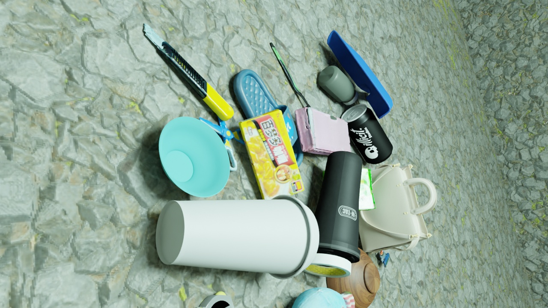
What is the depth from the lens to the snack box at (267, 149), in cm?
69.0
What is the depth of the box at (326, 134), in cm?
85.3
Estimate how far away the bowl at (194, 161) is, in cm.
57.0
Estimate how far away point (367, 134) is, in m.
0.956
